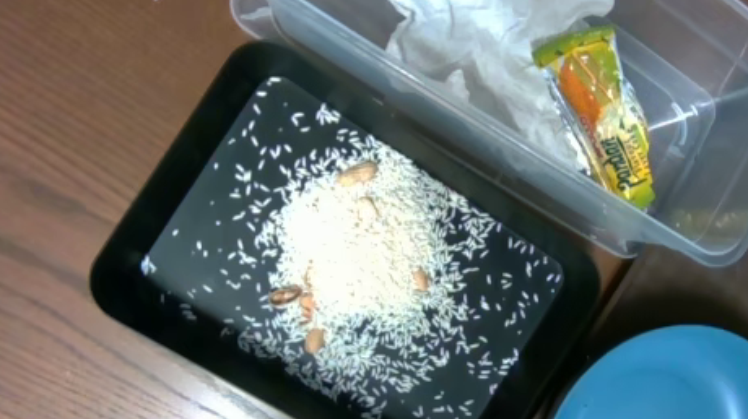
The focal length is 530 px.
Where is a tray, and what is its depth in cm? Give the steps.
Location: (181, 270)
Edges: (165, 158), (546, 386)
Size in pixels = √((546 - 165)² + (386 - 158)²) = 444 px
Physical size ≈ 29.4 cm
Depth = focal length · physical size / size in pixels = 530 · 29.4 / 444 = 35.1 cm
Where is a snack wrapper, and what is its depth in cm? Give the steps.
Location: (578, 60)
Edges: (576, 135), (638, 104)
Size in pixels = √((638 - 576)² + (135 - 104)²) = 69 px
Physical size ≈ 4.6 cm
Depth = focal length · physical size / size in pixels = 530 · 4.6 / 69 = 35.3 cm
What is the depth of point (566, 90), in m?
0.34
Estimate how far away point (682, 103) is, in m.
0.39
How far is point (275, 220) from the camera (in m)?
0.35
